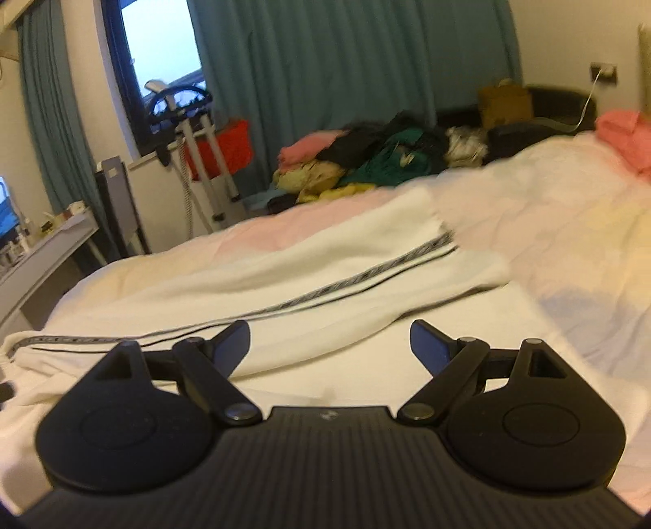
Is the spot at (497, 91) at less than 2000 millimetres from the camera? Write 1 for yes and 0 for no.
1
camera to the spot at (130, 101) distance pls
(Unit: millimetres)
Close to 1463 millimetres.
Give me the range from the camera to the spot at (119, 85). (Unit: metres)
I'd estimate 1.365 metres.
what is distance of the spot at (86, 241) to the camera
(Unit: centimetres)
Roughly 147.1 centimetres from the viewpoint.
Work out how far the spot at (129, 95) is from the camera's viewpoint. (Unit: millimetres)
1443 millimetres.
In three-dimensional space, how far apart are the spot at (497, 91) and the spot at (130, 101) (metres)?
2.188 metres or so.
